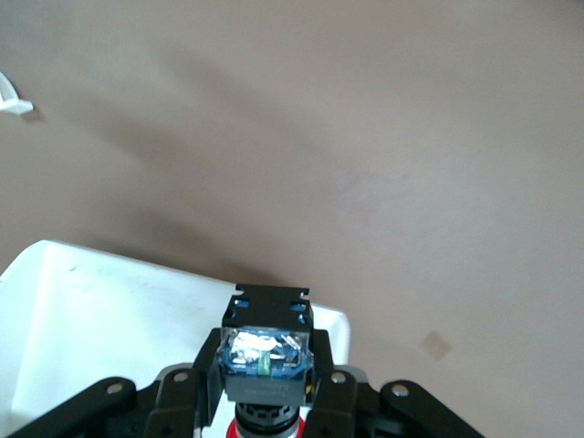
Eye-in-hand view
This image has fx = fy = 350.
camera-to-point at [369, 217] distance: 41.4 cm
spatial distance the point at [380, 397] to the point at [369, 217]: 31.5 cm
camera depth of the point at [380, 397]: 11.0 cm
